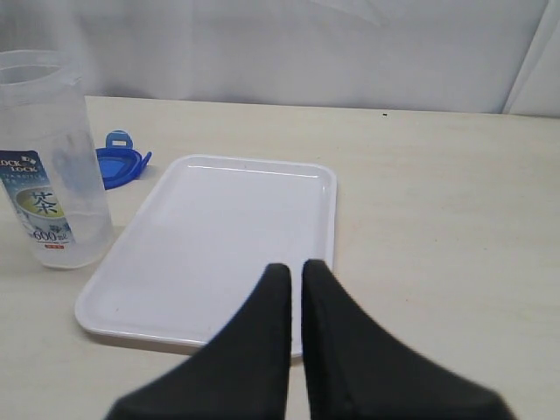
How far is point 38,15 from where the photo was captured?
66.8 centimetres

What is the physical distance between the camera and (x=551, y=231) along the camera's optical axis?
0.444m

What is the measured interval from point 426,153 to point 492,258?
0.208 metres

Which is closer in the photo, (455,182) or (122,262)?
(122,262)

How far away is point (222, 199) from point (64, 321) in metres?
0.197

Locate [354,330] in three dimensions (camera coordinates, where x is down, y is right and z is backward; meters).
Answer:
(0.025, 0.014, -0.079)

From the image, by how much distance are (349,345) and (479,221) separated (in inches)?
16.96

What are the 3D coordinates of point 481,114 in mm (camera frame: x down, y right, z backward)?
(-126, 324, -694)

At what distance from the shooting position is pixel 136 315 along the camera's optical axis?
34.0 cm

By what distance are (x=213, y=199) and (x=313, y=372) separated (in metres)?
0.392

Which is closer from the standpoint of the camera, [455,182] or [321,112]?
[455,182]

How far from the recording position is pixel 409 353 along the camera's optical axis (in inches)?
2.77

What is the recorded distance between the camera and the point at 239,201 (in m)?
0.474

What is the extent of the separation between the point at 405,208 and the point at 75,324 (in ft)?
1.103

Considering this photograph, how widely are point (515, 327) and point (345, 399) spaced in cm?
34.6

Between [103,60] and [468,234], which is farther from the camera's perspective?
[103,60]

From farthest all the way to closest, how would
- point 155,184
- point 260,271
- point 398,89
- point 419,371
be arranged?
1. point 398,89
2. point 155,184
3. point 260,271
4. point 419,371

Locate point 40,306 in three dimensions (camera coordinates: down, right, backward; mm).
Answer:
(91, -191, -349)

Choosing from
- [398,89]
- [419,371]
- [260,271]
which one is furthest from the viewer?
[398,89]

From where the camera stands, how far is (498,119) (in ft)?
2.230

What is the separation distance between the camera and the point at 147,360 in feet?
1.015

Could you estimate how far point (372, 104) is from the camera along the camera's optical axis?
2.296 ft

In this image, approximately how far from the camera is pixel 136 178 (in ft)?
1.690
